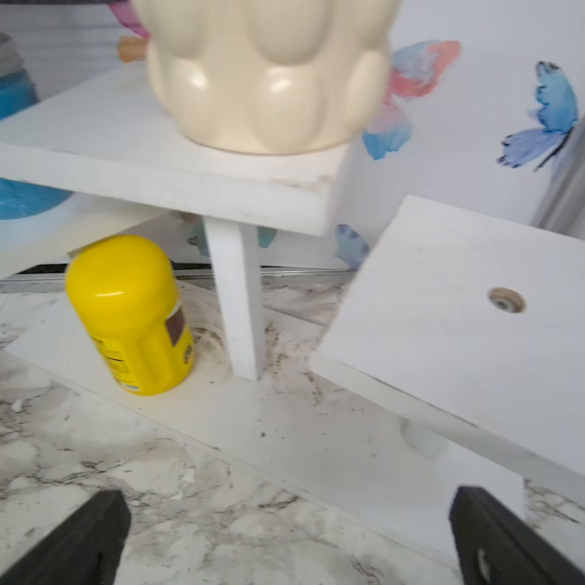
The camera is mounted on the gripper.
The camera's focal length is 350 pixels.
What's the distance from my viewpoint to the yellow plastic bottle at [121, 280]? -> 23.7 cm from the camera.
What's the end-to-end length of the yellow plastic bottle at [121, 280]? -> I make the yellow plastic bottle at [121, 280] about 12.4 cm.
